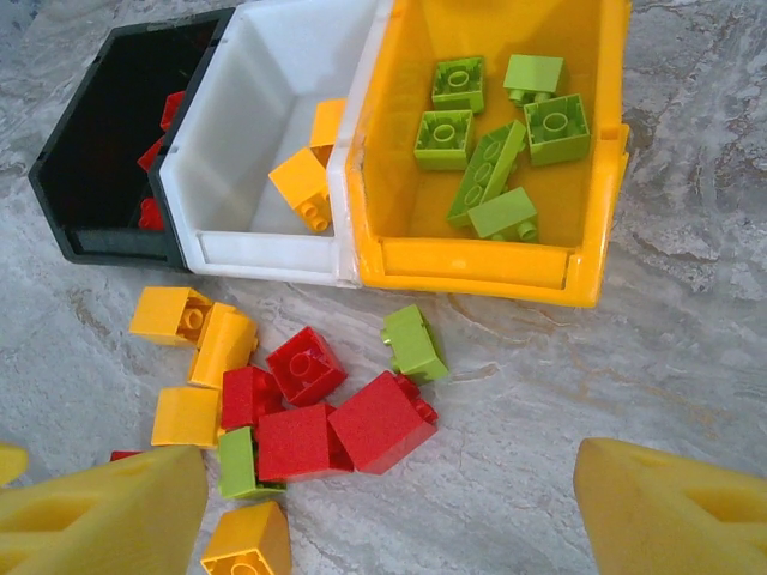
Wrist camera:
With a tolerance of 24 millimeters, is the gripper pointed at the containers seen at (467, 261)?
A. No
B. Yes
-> A.
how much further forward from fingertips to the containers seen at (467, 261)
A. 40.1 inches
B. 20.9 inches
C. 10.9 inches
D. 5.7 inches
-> D.
